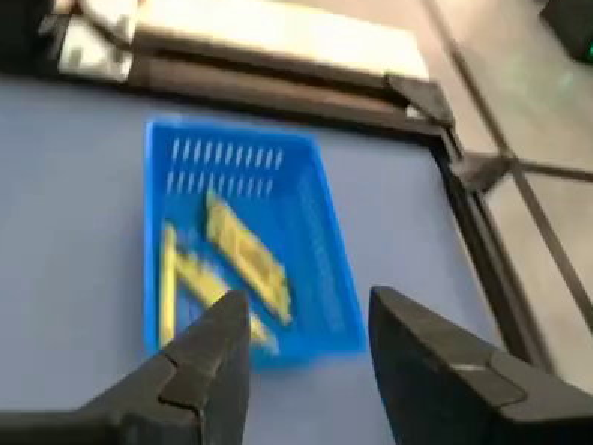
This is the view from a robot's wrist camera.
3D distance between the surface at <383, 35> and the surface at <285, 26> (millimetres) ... 122
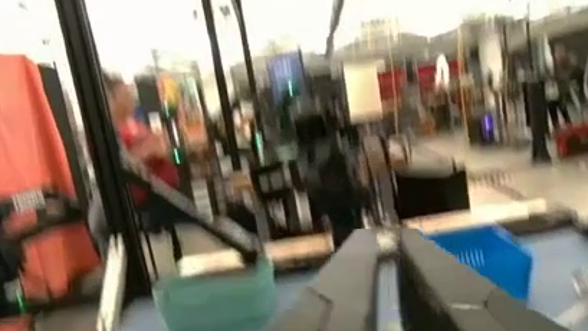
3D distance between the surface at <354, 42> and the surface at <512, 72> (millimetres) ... 1536
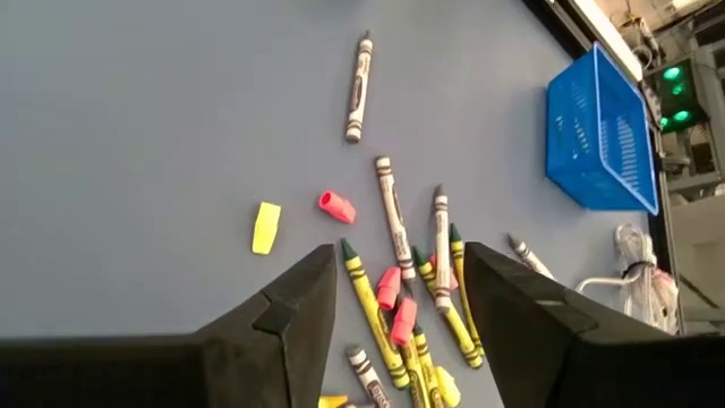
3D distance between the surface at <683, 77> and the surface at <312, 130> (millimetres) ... 3632
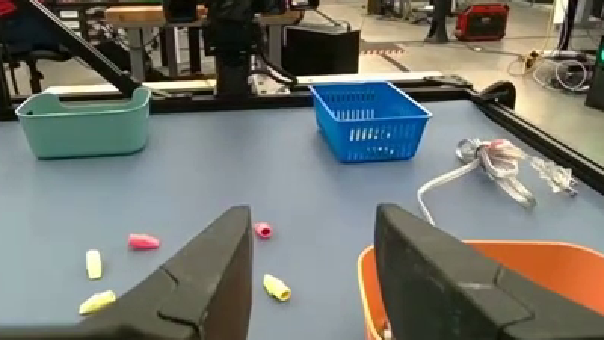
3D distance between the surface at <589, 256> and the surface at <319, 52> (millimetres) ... 1948
